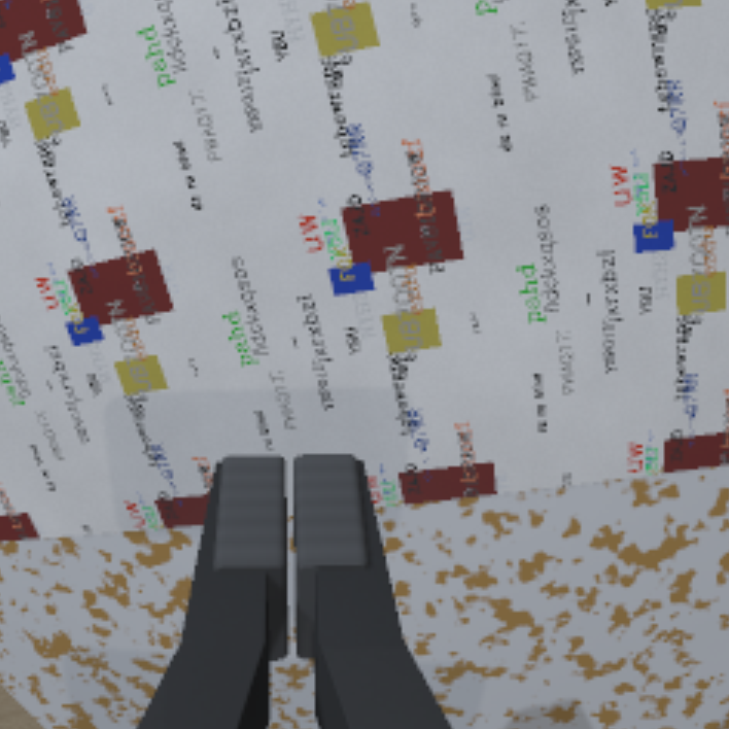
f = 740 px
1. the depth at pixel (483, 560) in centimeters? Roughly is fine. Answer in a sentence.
Looking through the camera, pixel (483, 560) is about 18 cm away.
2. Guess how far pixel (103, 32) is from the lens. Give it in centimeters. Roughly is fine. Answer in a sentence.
In camera coordinates, pixel (103, 32) has a depth of 13 cm.
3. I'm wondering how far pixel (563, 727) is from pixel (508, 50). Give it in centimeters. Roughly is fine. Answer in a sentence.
Going straight from pixel (508, 50) to pixel (563, 727) covers 19 cm.
